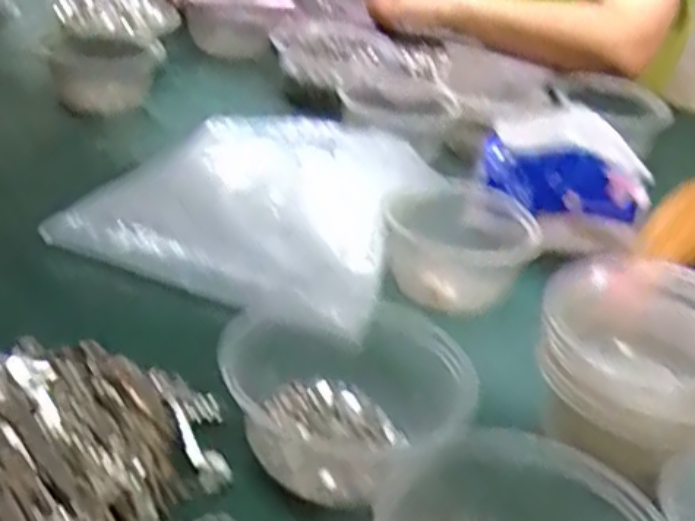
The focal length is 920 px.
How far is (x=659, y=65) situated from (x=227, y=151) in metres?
0.63

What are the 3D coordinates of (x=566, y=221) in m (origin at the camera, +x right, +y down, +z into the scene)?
(0.178, -0.032, 0.745)

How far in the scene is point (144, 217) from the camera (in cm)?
69.2

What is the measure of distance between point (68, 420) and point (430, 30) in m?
0.77

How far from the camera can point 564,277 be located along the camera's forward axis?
53.1cm

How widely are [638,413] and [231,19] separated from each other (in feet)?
2.11

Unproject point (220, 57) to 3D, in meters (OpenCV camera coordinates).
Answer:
(-0.132, -0.211, 0.951)

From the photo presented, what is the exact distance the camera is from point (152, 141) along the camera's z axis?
878mm

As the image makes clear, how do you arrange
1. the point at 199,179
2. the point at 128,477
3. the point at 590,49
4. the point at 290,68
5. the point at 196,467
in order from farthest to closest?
the point at 590,49 → the point at 290,68 → the point at 199,179 → the point at 196,467 → the point at 128,477

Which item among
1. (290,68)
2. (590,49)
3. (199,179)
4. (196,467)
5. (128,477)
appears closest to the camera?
(128,477)

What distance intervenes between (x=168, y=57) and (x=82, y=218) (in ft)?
0.96

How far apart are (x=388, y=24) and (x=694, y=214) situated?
0.46 metres

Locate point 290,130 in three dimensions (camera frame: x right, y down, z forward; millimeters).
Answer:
(-50, -113, 800)

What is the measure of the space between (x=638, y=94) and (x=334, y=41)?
346 millimetres

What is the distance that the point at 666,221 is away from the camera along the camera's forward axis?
75.9 cm

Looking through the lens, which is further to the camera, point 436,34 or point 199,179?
point 436,34

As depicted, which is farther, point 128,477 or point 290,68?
point 290,68

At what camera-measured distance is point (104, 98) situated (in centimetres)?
82.1

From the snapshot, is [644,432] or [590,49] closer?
[644,432]

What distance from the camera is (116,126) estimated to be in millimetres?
835

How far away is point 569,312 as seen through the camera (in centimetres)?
53.6

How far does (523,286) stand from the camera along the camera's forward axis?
0.65 m

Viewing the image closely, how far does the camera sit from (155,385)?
51.2 cm
